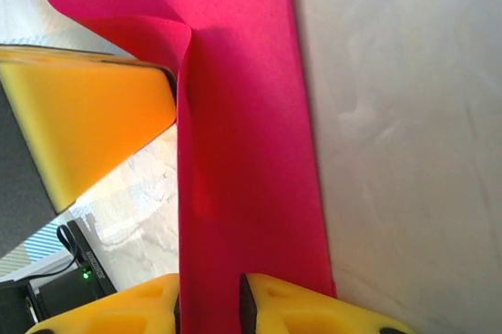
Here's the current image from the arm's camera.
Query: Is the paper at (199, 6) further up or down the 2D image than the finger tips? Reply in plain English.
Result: The paper at (199, 6) is further up in the 2D image.
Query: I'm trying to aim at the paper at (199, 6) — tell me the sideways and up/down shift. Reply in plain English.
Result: Adjust 0.1 inches to the left and 2.6 inches up.
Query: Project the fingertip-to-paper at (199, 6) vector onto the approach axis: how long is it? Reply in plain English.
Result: I'd say 0.7 inches.
